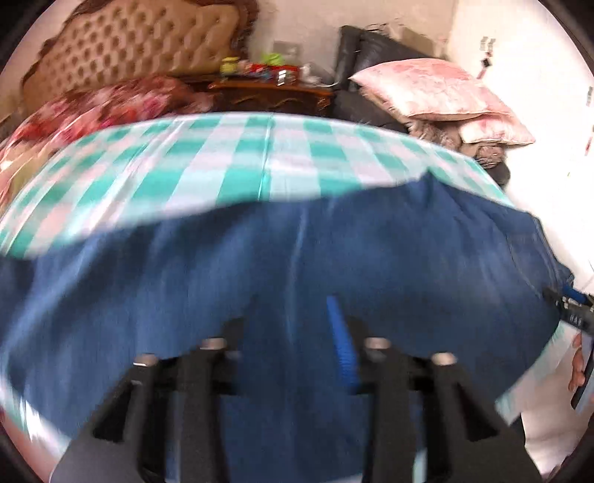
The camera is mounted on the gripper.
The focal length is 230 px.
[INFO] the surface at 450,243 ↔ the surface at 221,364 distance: 0.25m
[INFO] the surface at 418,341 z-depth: 0.15m
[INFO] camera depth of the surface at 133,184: 0.25m
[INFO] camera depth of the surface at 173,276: 0.16m
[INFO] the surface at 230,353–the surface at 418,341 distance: 0.14m
